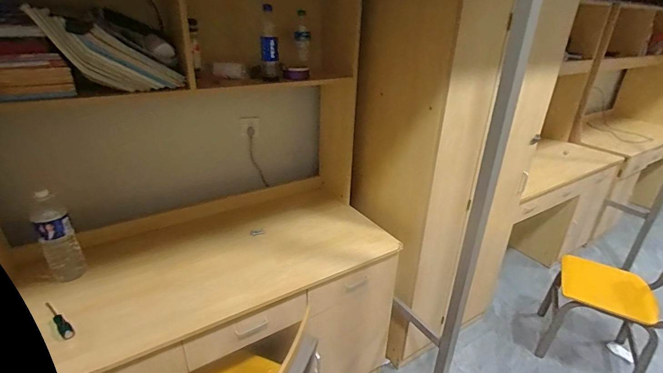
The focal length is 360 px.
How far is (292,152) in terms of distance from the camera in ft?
5.237

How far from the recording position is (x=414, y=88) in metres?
1.221

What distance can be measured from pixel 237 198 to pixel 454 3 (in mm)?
1060

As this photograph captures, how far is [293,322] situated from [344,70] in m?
0.980

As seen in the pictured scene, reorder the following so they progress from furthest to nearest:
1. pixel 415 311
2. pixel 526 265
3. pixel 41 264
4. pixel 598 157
pixel 526 265, pixel 598 157, pixel 415 311, pixel 41 264

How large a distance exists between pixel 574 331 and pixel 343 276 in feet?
4.589

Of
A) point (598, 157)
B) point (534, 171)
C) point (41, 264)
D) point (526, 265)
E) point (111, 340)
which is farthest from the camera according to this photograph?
point (526, 265)

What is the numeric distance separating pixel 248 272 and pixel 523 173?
1.209 meters

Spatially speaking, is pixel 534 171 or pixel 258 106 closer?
pixel 258 106

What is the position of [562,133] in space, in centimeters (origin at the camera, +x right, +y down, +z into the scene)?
(149.6, -34.3, 230.1)

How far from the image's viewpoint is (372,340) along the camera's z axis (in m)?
1.411

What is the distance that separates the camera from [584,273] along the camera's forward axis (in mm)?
1662

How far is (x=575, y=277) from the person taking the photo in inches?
65.36

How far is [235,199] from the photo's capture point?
1484 mm

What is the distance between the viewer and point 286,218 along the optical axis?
1437 mm

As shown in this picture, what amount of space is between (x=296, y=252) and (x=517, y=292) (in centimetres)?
152.4

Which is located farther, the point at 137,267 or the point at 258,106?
the point at 258,106

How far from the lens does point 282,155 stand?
1.595 metres

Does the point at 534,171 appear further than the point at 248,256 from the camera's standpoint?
Yes

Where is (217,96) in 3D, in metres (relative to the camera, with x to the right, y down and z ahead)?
(-0.367, -0.289, 1.142)

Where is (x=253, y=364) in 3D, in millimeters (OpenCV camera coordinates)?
(-254, 578, 1156)

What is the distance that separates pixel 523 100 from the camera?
4.394ft

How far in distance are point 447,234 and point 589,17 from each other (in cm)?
172.2
